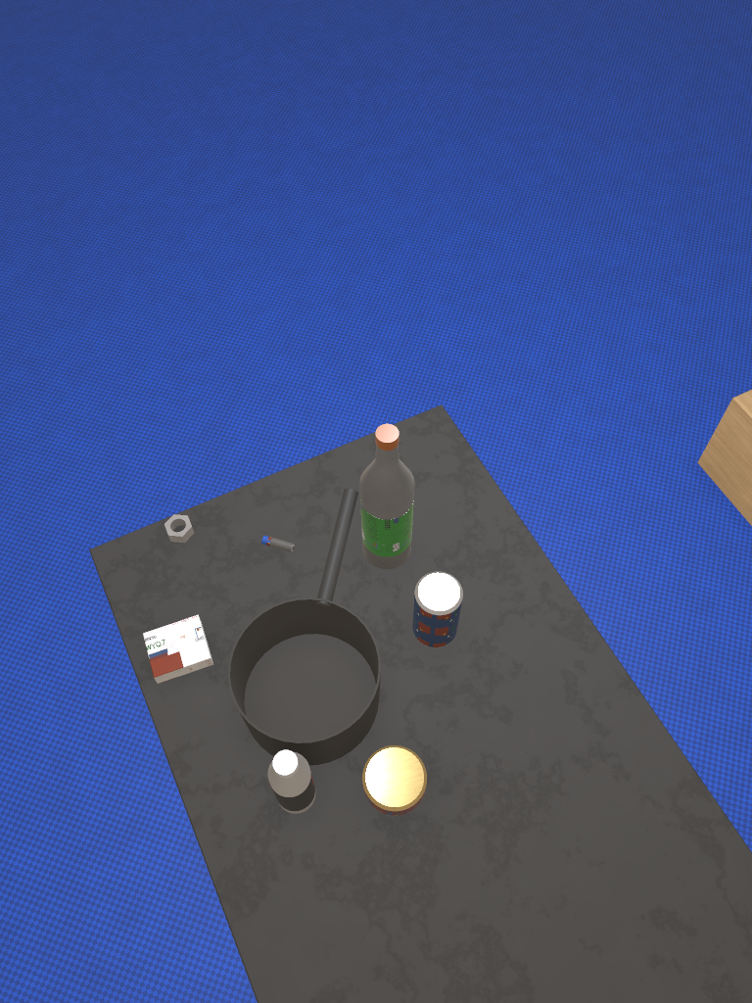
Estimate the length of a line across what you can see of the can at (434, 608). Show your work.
Real size: about 6.3 cm
Opposite edges: (414, 605), (459, 613)
Size in pixels = sqrt((459 - 414)^2 + (613 - 605)^2) = 46 px
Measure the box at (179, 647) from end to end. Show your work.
Real size: about 8.3 cm
Opposite edges: (149, 658), (206, 639)
Size in pixels = sqrt((206 - 149)^2 + (658 - 639)^2) = 60 px
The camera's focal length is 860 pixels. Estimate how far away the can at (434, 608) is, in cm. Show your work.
Distance = focal length * real size / size in pixels = 860 * 6.3 / 46 = 117.8 cm
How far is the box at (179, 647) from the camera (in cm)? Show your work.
Distance = focal length * real size / size in pixels = 860 * 8.3 / 60 = 119.0 cm
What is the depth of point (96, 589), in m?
2.12
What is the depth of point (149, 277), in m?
2.69
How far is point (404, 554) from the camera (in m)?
1.31
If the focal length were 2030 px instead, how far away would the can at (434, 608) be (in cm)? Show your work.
Distance = focal length * real size / size in pixels = 2030 * 6.3 / 46 = 278.0 cm
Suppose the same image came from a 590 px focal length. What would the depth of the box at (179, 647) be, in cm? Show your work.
Distance = focal length * real size / size in pixels = 590 * 8.3 / 60 = 81.6 cm
